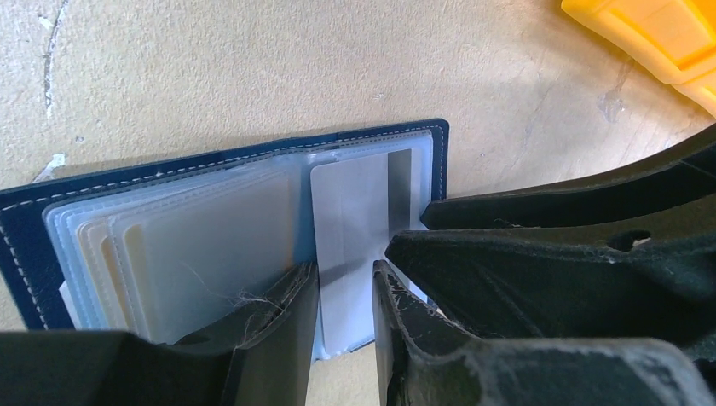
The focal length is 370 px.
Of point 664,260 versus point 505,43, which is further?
point 505,43

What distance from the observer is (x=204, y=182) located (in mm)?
121

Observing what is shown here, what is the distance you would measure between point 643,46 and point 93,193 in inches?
9.29

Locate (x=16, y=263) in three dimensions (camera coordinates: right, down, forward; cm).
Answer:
(-9.5, 1.7, 10.1)

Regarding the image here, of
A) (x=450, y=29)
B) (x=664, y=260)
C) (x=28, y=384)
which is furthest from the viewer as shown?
(x=450, y=29)

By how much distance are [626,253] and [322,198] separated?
97 millimetres

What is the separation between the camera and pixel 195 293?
0.422 feet

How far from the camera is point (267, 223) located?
136 millimetres

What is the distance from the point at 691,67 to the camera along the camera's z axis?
0.193m

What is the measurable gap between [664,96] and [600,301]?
0.856 feet

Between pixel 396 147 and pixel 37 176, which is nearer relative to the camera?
pixel 37 176

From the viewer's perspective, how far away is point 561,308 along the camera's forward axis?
10.6 centimetres

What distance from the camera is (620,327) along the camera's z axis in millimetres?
98

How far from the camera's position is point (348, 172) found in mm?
145

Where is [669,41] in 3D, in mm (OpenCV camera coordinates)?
(153, -79, 177)

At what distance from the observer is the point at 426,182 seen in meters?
0.169

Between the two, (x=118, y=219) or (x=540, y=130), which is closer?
(x=118, y=219)

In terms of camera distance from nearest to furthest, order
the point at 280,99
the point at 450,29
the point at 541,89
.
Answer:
1. the point at 280,99
2. the point at 450,29
3. the point at 541,89

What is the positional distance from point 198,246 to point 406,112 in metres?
0.097

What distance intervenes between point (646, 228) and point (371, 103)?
9.9 cm

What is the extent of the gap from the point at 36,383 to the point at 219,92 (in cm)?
10.2

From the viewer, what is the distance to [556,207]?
5.30 inches

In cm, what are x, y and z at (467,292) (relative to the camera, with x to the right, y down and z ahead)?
(3.8, 3.1, 12.5)
